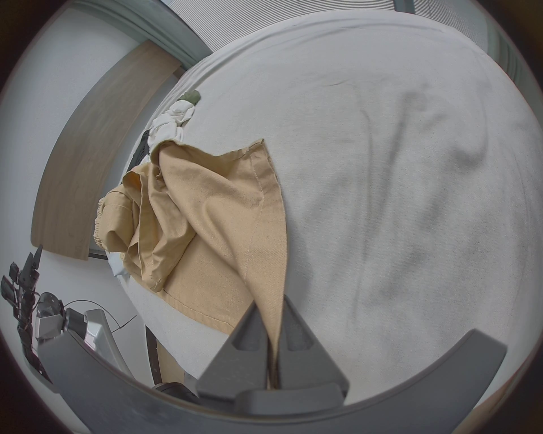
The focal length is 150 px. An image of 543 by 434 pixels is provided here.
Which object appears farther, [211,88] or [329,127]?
[211,88]

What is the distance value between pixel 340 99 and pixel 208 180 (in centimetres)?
17.7

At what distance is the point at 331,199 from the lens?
4.64 inches

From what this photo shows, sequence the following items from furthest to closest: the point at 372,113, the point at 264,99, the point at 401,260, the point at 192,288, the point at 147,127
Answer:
the point at 147,127
the point at 264,99
the point at 192,288
the point at 372,113
the point at 401,260

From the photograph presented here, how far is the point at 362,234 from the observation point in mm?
100

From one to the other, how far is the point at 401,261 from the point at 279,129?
0.181 metres

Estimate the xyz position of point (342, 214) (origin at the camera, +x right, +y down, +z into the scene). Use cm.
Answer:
(5.7, -0.3, 11.0)

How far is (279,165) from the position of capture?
149mm

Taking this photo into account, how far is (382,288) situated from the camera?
0.084 m

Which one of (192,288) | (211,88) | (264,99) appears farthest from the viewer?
(211,88)

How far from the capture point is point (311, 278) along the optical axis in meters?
0.109

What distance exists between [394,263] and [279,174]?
12.8 centimetres

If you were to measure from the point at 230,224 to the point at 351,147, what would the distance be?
130 mm

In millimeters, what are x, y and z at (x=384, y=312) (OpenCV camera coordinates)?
(82, 69, 78)

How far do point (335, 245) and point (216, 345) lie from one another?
6.70 inches

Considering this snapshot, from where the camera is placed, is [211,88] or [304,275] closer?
[304,275]

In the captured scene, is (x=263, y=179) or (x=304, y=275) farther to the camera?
(x=263, y=179)

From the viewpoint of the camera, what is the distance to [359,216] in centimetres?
10.4

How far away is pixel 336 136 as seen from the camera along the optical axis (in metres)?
0.128

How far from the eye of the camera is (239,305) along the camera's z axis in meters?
0.117

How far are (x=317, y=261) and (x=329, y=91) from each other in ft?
0.661

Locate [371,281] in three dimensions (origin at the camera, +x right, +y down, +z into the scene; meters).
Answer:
(0.073, 0.047, 0.089)

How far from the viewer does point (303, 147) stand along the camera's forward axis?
0.142 m
